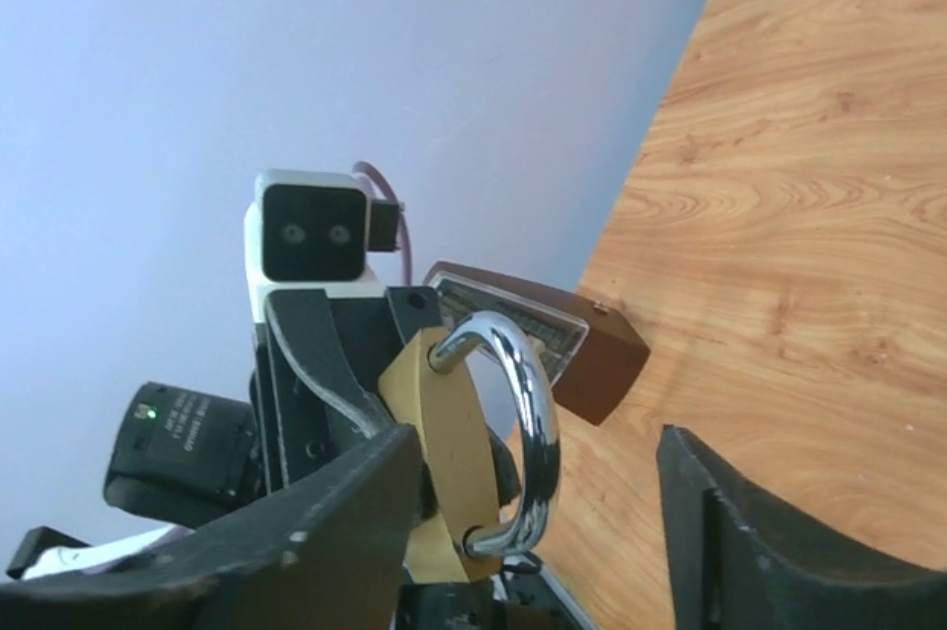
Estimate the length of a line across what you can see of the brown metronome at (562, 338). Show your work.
Physical span ~ 19.1 cm
Endpoints: (458, 264), (629, 387)
Span in pixels = sqrt((629 - 458)**2 + (387 - 264)**2) = 211 px
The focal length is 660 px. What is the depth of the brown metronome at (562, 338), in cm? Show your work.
Depth = focal length * physical span / span in pixels = 660 * 19.1 / 211 = 59.7 cm
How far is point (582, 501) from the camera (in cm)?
60.9
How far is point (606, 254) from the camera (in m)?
0.738
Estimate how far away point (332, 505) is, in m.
0.095
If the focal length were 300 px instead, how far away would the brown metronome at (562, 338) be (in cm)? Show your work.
Depth = focal length * physical span / span in pixels = 300 * 19.1 / 211 = 27.2 cm
